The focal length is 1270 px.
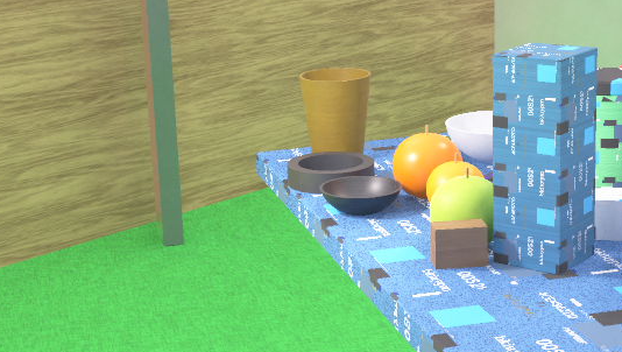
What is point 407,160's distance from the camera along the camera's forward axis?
4.515 feet

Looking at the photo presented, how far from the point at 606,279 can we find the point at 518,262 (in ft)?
0.263

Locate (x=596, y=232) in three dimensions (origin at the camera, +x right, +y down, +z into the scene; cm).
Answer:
(27.6, 5.5, 124.4)

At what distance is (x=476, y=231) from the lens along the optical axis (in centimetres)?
117.7

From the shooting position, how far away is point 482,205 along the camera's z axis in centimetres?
120.4

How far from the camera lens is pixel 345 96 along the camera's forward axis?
152.0 centimetres

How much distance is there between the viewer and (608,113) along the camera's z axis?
1288 mm

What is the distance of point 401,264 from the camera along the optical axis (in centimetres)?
120.1

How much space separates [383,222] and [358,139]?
0.789 ft

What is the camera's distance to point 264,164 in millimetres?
1592

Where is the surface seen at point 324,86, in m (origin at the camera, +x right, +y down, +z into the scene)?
(0.016, -0.107, 1.517)

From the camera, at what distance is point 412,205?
138.3 cm

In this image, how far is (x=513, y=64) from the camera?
3.721 feet

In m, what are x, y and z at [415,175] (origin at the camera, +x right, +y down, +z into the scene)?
(0.112, -0.001, 1.372)
